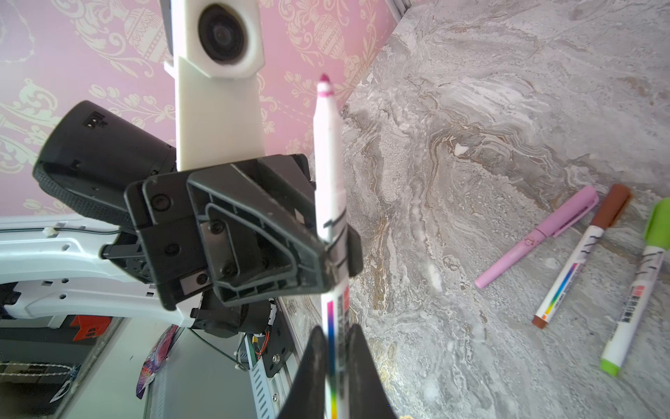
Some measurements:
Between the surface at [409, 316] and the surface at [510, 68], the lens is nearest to the surface at [409, 316].
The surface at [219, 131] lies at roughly 121 millimetres from the camera.
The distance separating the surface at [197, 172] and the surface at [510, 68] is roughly 437 millimetres.
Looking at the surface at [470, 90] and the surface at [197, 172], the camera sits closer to the surface at [197, 172].
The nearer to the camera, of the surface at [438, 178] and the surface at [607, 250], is the surface at [607, 250].
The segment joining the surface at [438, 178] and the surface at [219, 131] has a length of 317 millimetres.
